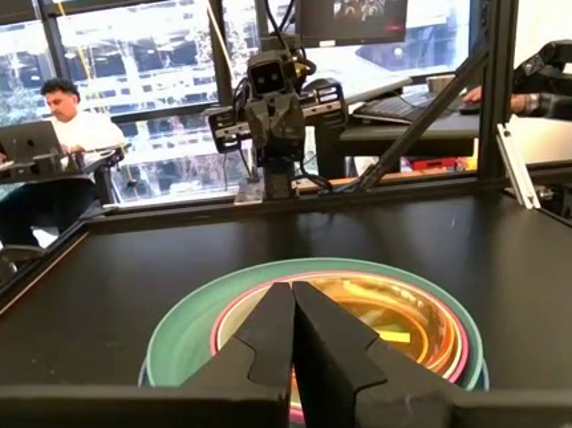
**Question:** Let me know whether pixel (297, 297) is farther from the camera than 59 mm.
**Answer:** yes

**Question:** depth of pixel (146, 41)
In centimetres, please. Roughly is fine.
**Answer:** Around 300 cm.

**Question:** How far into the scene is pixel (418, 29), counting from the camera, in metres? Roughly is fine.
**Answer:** Somewhere near 3.18 m.

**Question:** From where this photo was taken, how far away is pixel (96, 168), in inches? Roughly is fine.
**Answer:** Maybe 89 in.

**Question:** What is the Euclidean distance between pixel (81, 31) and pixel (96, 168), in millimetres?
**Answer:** Approximately 1283 mm.

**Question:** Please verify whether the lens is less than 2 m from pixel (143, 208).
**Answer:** yes

